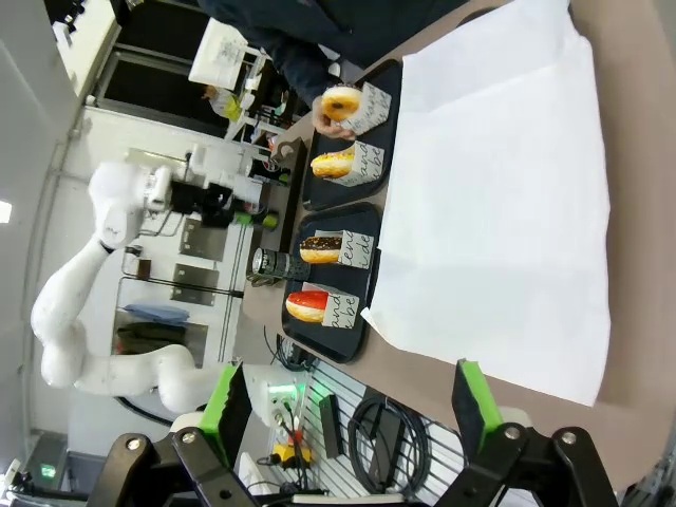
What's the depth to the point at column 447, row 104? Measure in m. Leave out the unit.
0.432

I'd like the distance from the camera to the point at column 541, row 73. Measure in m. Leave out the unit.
0.304

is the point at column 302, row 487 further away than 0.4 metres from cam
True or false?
true

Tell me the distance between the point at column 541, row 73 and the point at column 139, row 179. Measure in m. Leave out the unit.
0.670

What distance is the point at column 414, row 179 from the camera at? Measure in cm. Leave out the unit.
48.9

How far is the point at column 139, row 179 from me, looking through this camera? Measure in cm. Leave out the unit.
65.8

